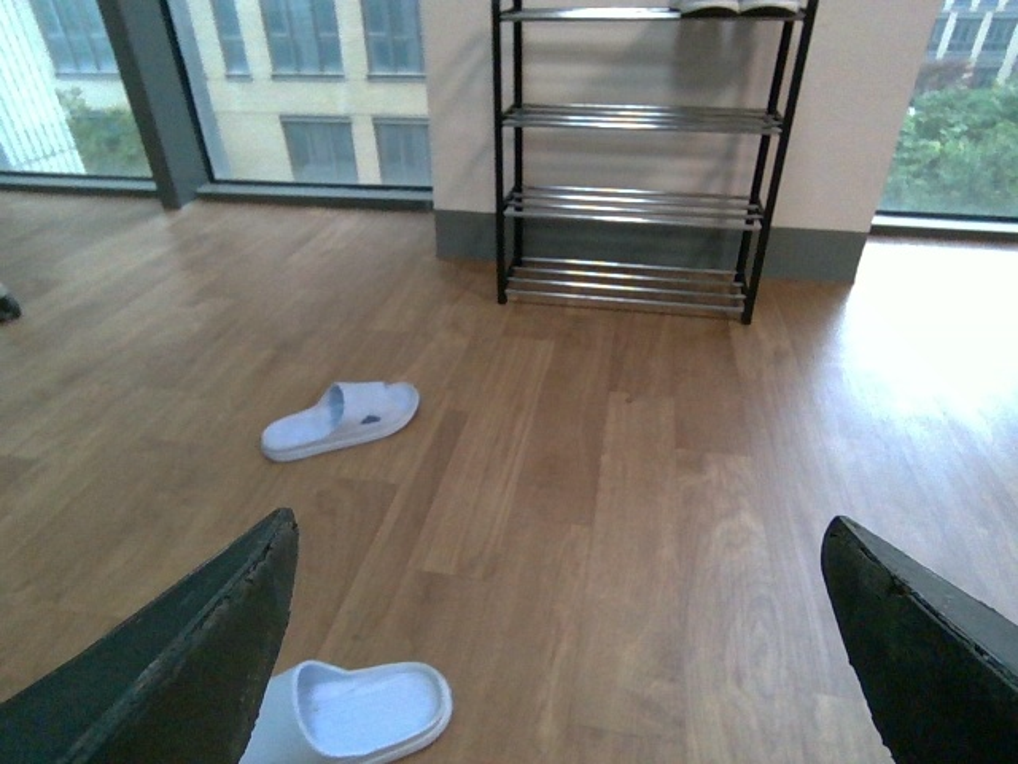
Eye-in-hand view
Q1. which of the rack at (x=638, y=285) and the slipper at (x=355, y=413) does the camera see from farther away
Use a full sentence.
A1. Between the slipper at (x=355, y=413) and the rack at (x=638, y=285), the one that lies farther from the camera is the rack.

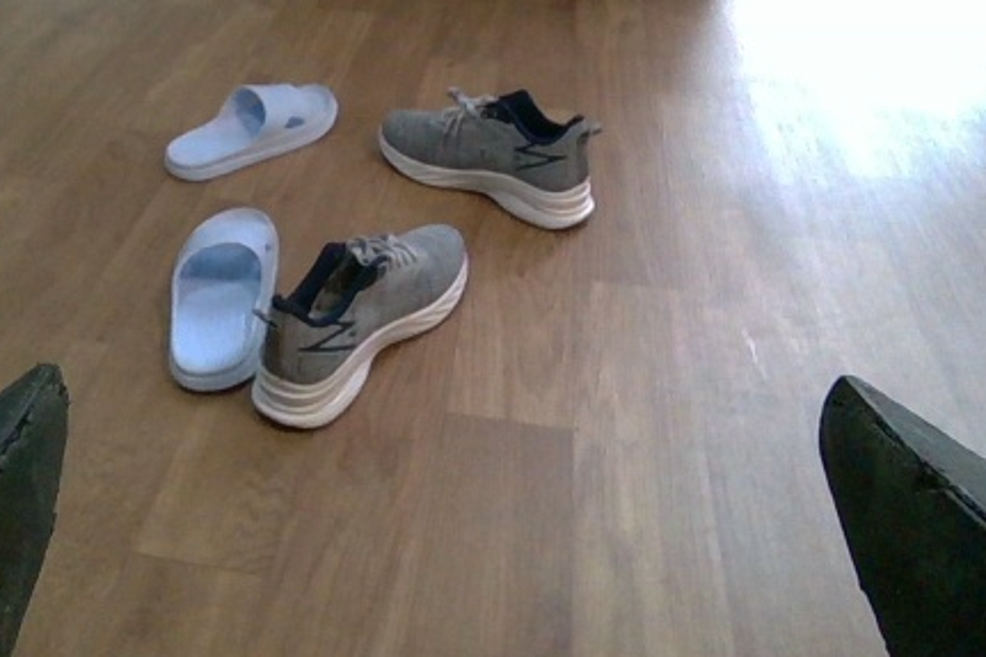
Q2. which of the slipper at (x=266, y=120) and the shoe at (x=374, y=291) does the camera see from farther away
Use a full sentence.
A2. Between the shoe at (x=374, y=291) and the slipper at (x=266, y=120), the one that lies farther from the camera is the slipper.

